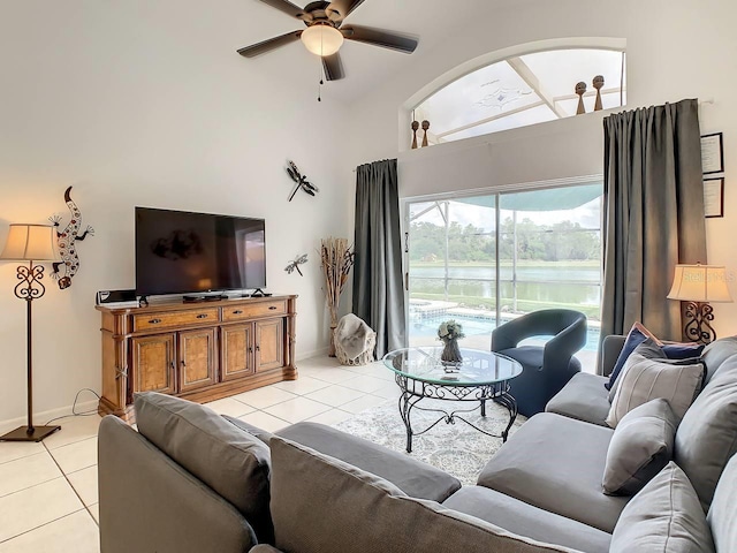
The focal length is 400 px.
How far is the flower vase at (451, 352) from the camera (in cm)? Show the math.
Edges: (452, 339), (452, 364)
True span: about 17.9 cm
Span in the image = 364 - 339 = 25 px
Distance from the camera = focal length * true span / span in the image = 400 * 17.9 / 25 = 286.4 cm
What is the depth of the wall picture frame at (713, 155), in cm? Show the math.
Edges: (711, 133), (713, 173)
True span: about 31.0 cm
Span in the image = sqrt((713 - 711)^2 + (173 - 133)^2) = 40 px
Distance from the camera = focal length * true span / span in the image = 400 * 31.0 / 40 = 310.0 cm
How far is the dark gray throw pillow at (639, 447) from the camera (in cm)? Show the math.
Edges: (649, 401), (632, 495)
True span: about 32.7 cm
Span in the image = sqrt((649 - 632)^2 + (495 - 401)^2) = 96 px
Distance from the camera = focal length * true span / span in the image = 400 * 32.7 / 96 = 136.3 cm
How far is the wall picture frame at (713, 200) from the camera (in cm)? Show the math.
Edges: (714, 177), (714, 218)
True span: about 30.9 cm
Span in the image = 218 - 177 = 41 px
Distance from the camera = focal length * true span / span in the image = 400 * 30.9 / 41 = 301.5 cm
